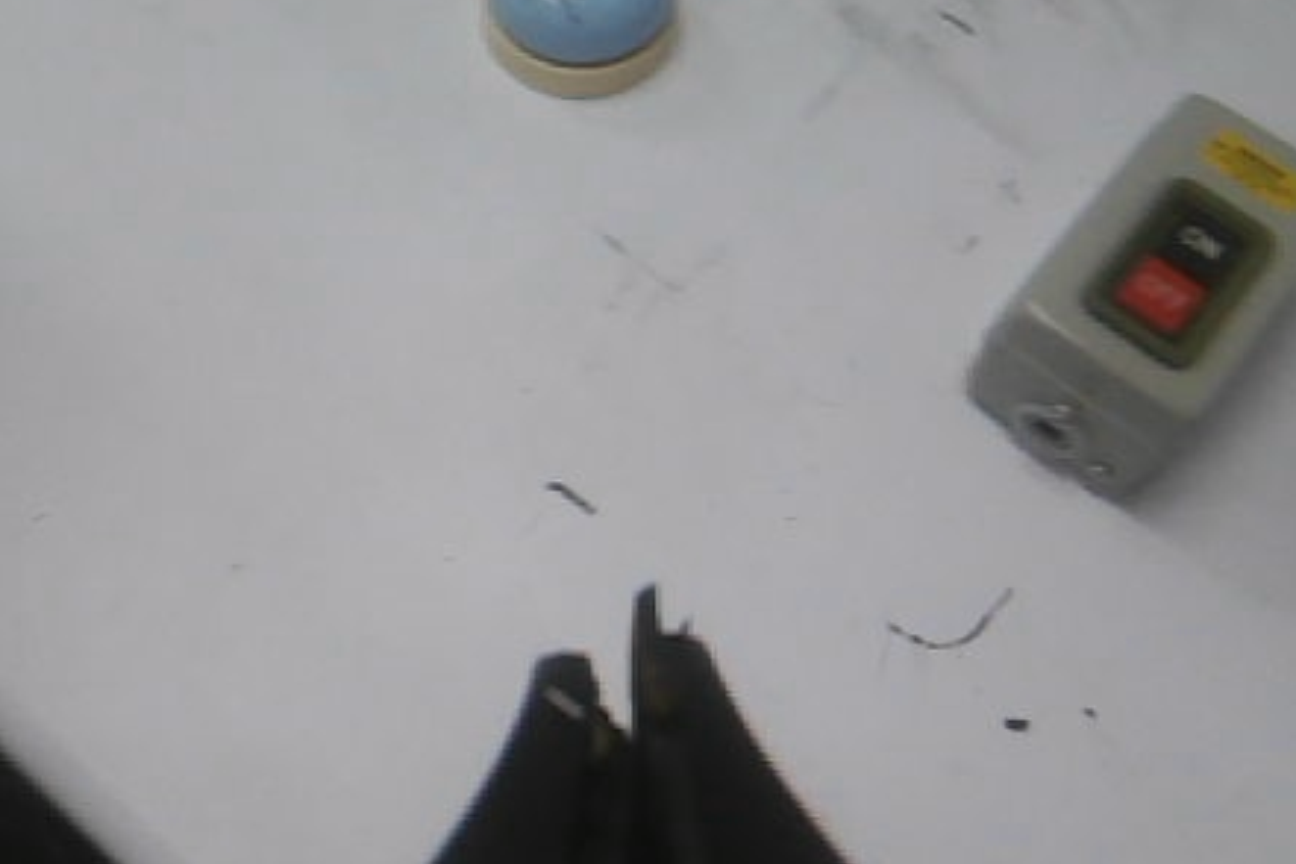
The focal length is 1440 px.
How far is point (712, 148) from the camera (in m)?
0.448
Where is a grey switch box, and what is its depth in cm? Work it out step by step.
Pixel: (1168, 280)
Edges: (1034, 454), (1273, 137)
Size in pixels = √((1273 − 1034)² + (454 − 137)²) = 397 px
True size ≈ 10.8 cm
Distance = focal length × true size ÷ size in pixels = 1440 × 10.8 ÷ 397 = 39.2 cm
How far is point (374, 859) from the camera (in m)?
0.345
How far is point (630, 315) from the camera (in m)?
0.418
